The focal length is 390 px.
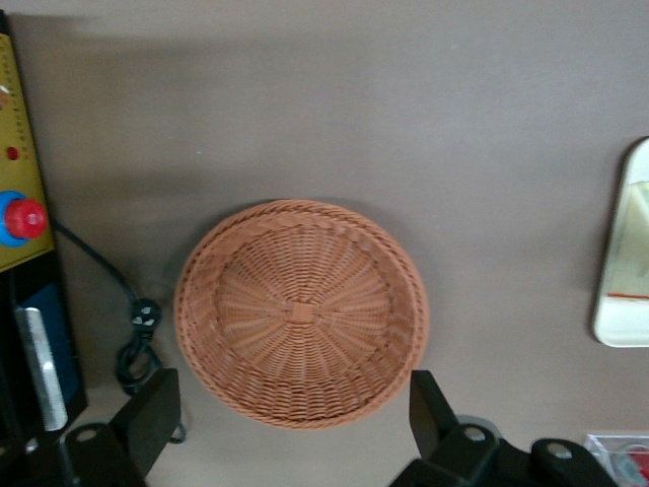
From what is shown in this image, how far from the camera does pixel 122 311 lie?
1.682ft

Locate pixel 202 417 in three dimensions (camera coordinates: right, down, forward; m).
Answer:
(-0.179, 0.242, 0.561)

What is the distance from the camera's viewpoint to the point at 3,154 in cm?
39.9

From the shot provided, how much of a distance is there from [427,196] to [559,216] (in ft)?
0.531

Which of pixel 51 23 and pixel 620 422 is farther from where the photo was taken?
pixel 620 422

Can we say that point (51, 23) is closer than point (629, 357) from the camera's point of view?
Yes

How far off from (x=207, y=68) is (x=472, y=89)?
0.291 metres

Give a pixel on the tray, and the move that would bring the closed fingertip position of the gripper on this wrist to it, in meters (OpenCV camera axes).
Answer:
(621, 254), offset (0.366, -0.046, 0.307)

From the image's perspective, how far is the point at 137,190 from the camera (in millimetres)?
466

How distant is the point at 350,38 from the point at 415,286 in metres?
0.276

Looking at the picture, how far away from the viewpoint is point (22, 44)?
423mm

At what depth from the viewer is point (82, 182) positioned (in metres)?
0.464

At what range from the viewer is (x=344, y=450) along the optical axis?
576 mm

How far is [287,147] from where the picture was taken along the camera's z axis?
0.450m

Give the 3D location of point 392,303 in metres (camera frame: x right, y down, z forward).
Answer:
(0.081, 0.067, 0.484)

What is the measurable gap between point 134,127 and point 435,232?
37.2 centimetres

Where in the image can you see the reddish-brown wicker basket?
(300, 310)

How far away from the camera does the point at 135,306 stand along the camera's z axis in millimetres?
489

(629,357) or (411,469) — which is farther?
(629,357)
